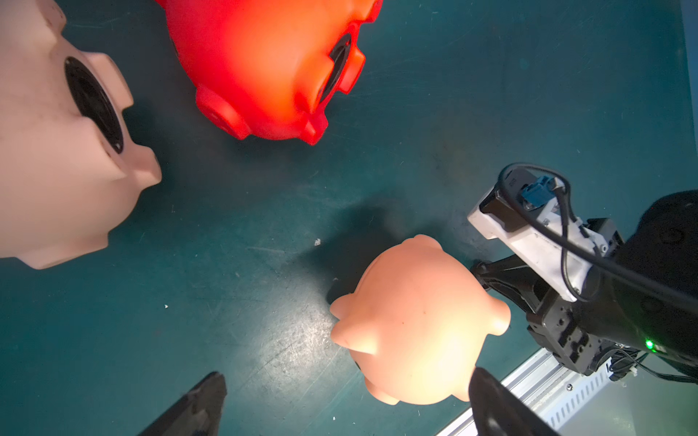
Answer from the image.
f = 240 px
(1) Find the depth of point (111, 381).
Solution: About 19.0 cm from the camera.
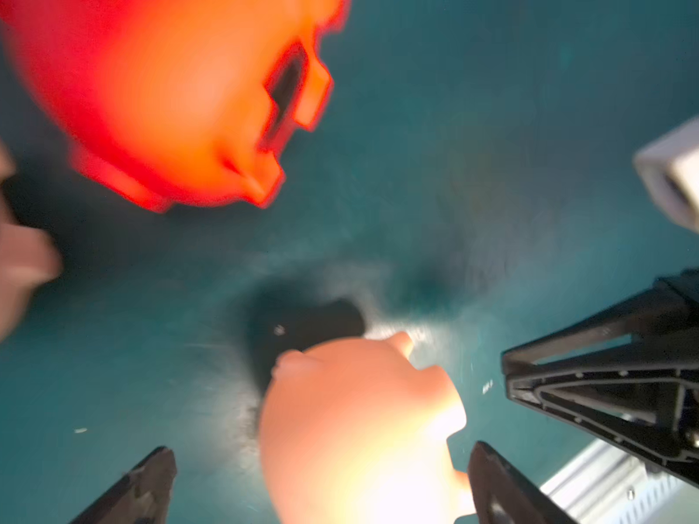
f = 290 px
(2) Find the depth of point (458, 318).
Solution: About 24.9 cm from the camera.
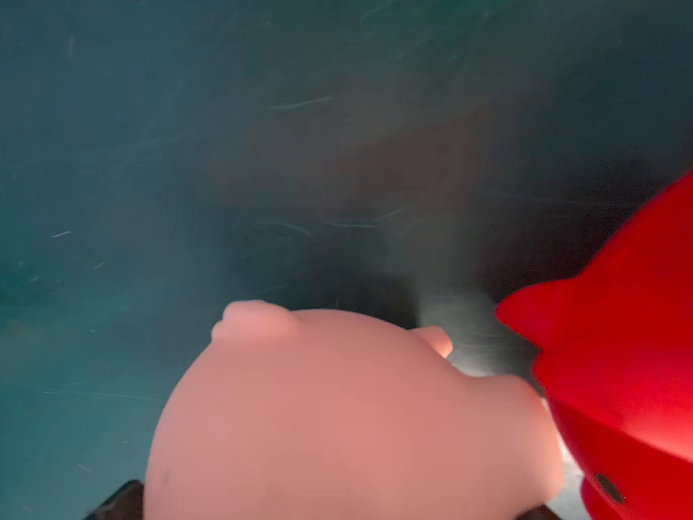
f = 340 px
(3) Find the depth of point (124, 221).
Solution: About 15.0 cm from the camera.
